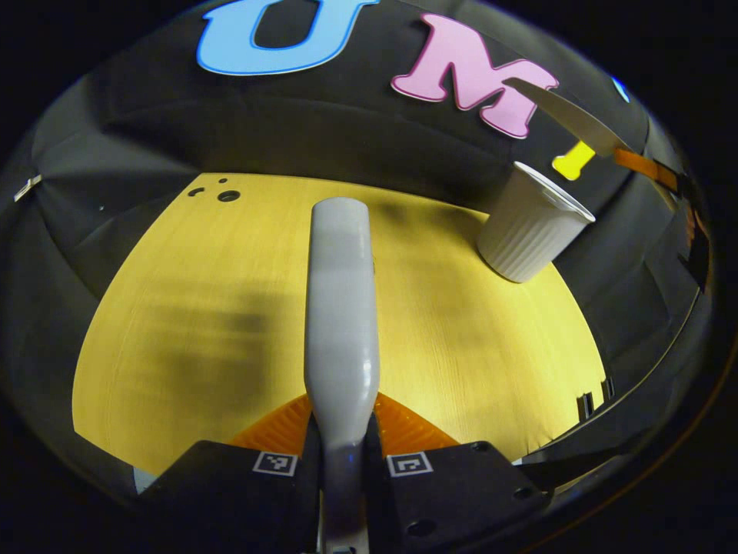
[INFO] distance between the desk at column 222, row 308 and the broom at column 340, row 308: 25 centimeters
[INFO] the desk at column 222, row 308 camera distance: 28 centimeters
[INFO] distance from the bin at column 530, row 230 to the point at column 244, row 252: 52 centimeters
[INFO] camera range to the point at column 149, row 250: 31 centimeters
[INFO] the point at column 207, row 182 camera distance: 48 centimeters
